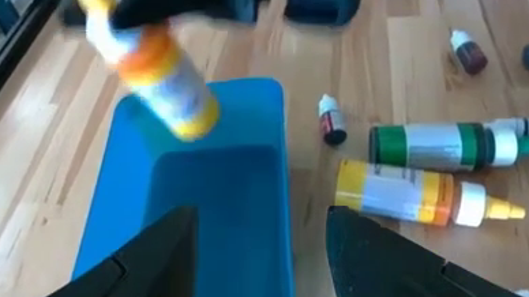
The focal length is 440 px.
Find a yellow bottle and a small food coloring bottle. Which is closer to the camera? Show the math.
Yellow bottle: at (420, 195), depth ≈ 28.4 cm
Small food coloring bottle: at (471, 57), depth ≈ 37.3 cm
Comparison: 28.4 < 37.3
Answer: yellow bottle
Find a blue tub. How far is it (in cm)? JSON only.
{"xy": [220, 173], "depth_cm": 35.8}
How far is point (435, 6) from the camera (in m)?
0.45
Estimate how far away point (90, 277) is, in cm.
6.8
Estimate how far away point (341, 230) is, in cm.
9.5
